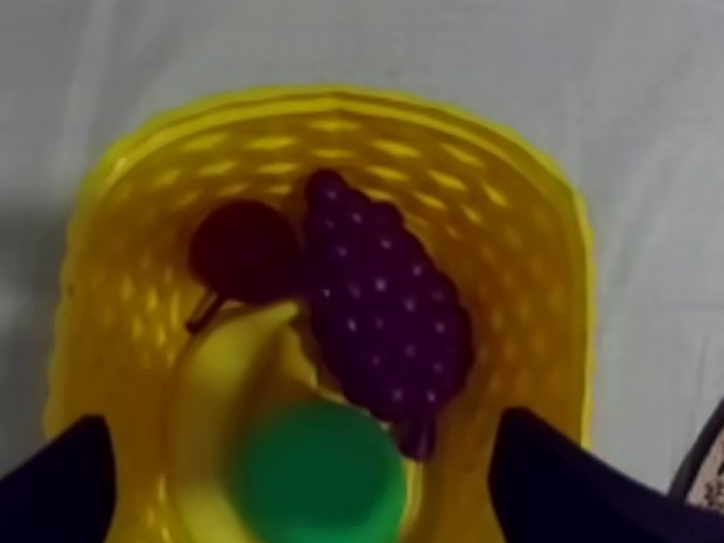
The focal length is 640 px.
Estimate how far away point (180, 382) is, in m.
0.312
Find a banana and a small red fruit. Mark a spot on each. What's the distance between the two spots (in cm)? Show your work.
Banana: at (216, 377), depth ≈ 31.1 cm
Small red fruit: at (242, 247), depth ≈ 30.7 cm
Difference in the image plane ≈ 6.5 cm
Depth difference = 31.1 - 30.7 = 0.4 cm
Distance = √(difference in the image plane² + depth difference²) = √(6.5² + 0.4²) = 6.5 cm
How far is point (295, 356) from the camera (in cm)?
31.1
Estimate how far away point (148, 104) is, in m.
0.367
